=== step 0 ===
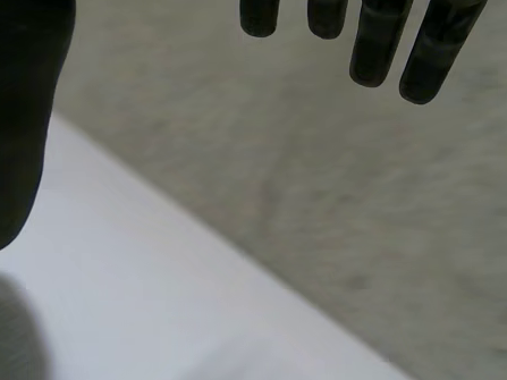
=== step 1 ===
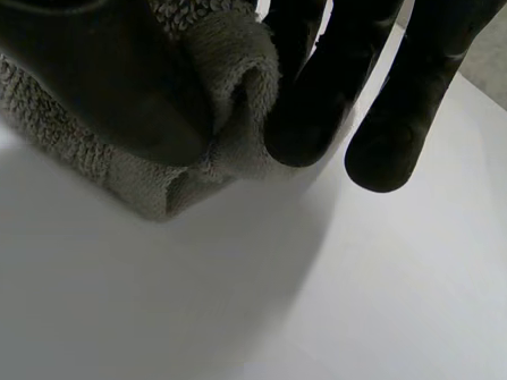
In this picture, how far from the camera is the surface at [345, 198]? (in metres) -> Around 0.185 meters.
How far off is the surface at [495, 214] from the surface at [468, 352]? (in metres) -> Roughly 0.137 meters.
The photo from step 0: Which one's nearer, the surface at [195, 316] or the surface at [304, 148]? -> The surface at [195, 316] is nearer.
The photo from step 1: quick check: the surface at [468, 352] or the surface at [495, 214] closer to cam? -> That would be the surface at [468, 352].
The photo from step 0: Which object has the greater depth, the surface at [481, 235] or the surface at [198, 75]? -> The surface at [198, 75] is further.
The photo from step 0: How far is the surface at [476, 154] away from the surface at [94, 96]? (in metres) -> I get 0.653 meters.
